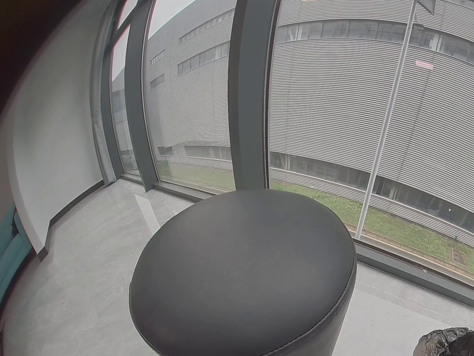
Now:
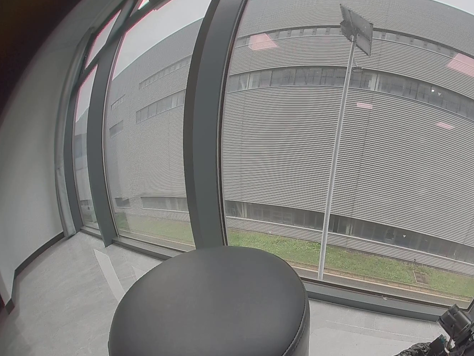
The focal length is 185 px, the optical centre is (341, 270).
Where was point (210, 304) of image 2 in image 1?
[248, 253]
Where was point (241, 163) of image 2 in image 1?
[287, 116]
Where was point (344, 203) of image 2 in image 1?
[392, 167]
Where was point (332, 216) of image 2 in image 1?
[378, 178]
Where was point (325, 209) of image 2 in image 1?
[371, 170]
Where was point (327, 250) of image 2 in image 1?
[368, 212]
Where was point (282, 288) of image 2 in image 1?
[326, 244]
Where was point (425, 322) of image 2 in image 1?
[460, 305]
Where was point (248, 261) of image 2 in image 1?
[291, 213]
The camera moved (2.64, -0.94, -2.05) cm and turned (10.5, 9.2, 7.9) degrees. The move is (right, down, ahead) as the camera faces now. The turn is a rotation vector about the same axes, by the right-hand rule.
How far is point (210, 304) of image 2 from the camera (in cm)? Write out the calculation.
In image 1: (248, 253)
Lens distortion: too large to triangulate
Depth ≈ 21.2 cm
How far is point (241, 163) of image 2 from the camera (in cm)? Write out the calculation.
In image 1: (287, 116)
Lens distortion: too large to triangulate
Depth ≈ 70.2 cm
